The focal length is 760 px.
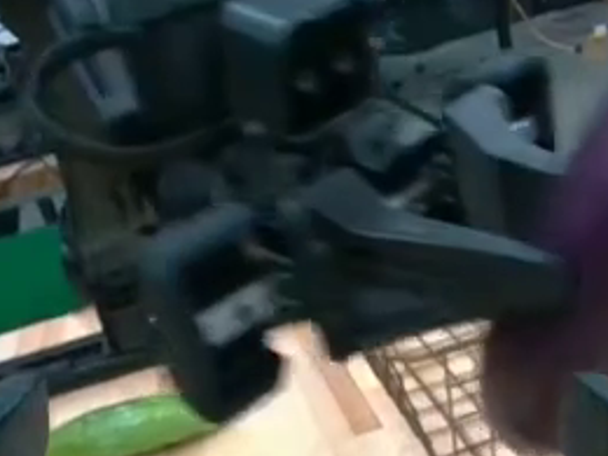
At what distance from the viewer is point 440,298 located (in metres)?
0.221

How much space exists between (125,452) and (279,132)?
0.401 meters

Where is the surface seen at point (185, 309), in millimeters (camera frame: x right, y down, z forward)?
(-34, 23, 213)

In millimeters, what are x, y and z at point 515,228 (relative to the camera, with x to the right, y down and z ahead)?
(69, 0, 258)

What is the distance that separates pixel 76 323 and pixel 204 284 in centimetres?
69.9

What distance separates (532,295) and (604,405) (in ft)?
0.356

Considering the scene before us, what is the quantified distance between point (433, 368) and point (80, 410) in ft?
1.064

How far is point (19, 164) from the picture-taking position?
5.670 feet

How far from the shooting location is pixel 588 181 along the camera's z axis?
19.7 centimetres

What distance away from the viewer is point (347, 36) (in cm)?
26.6

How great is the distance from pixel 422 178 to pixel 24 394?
201 mm

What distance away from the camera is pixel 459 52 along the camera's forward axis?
495.0 cm

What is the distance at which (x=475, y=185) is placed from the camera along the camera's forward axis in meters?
0.268

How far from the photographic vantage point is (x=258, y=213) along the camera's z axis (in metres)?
0.233

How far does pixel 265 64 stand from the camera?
264 millimetres

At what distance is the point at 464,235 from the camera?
0.214 meters

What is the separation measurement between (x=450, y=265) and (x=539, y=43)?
5.051 metres

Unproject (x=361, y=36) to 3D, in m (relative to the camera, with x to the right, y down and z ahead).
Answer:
(0.019, -0.066, 0.271)
